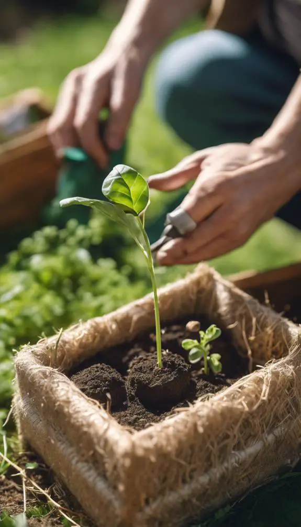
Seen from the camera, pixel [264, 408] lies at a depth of 713mm.
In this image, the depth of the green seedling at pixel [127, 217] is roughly 740mm.
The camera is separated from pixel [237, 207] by 809mm.
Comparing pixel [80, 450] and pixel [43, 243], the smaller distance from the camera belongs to pixel [80, 450].
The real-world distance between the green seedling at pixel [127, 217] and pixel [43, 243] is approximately 357mm.
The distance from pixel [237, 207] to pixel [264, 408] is 185mm.
